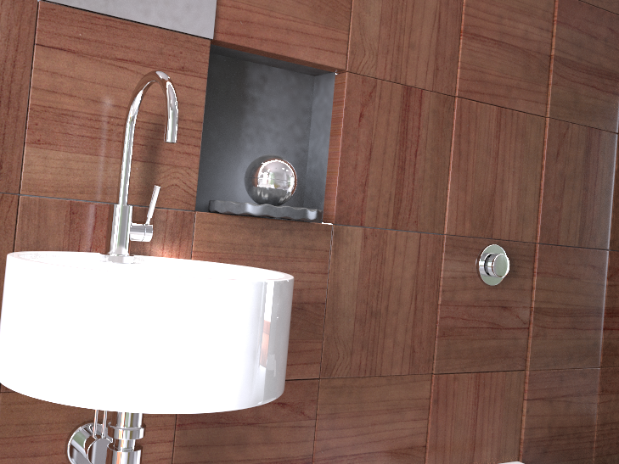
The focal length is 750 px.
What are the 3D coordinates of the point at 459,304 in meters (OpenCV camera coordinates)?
(0.35, 0.17, 1.77)

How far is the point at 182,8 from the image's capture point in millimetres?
1328

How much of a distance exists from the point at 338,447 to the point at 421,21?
94cm

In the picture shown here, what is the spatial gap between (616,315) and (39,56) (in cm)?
160

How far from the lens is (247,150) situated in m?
1.56

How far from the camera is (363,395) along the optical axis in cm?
163

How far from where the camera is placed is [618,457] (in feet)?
6.65

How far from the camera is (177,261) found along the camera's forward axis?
1.30 m

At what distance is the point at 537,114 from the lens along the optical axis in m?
1.90

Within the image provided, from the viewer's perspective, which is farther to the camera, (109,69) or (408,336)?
(408,336)

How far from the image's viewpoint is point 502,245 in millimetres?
1843

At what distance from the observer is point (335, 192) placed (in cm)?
156

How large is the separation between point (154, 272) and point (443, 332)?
77cm

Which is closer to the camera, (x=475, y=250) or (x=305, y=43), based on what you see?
(x=305, y=43)

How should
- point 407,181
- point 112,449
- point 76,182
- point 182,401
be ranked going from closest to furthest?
point 182,401 → point 112,449 → point 76,182 → point 407,181

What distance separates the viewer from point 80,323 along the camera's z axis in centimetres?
91

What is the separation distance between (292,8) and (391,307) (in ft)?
2.19

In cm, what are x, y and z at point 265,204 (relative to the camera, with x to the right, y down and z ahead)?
(-8, -5, 135)

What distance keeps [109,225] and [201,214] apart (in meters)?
0.20

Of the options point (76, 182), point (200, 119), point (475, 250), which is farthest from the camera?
point (475, 250)

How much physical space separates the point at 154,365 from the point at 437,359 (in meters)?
0.97

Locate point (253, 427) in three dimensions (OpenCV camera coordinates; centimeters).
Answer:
(-11, 38, 147)

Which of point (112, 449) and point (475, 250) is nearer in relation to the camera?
point (112, 449)
